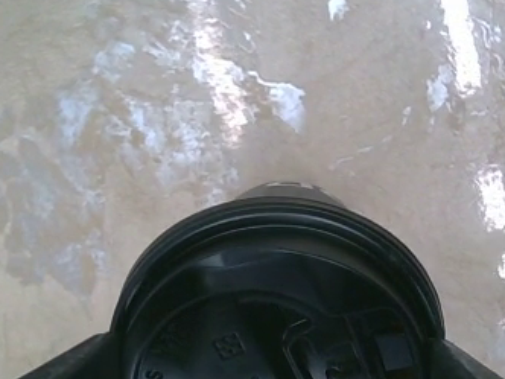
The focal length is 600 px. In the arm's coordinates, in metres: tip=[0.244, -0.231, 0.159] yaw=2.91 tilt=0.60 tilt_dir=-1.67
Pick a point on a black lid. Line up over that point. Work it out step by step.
Black lid: pixel (276, 317)
Spot straight below the gripper: (272, 350)
Error right in the image ≈ 0.002 m
Error up in the image ≈ 0.011 m
Image right, in the arm's axes = (cos(yaw), sin(yaw)) = (cos(2.91), sin(2.91)) = (-0.973, 0.230)
Image up, in the arm's axes = (-sin(yaw), cos(yaw)) = (-0.230, -0.973)
Move = error right × image right + error up × image up = 0.002 × (-0.973, 0.230) + 0.011 × (-0.230, -0.973) = (-0.004, -0.010) m
Target = tip + move = (0.244, -0.231) + (-0.004, -0.010) = (0.240, -0.241) m
Distance to move = √((-0.004)² + (-0.010)²) = 0.011 m
Lined up before the move (within 0.02 m)? 0.011 < 0.02, so yes
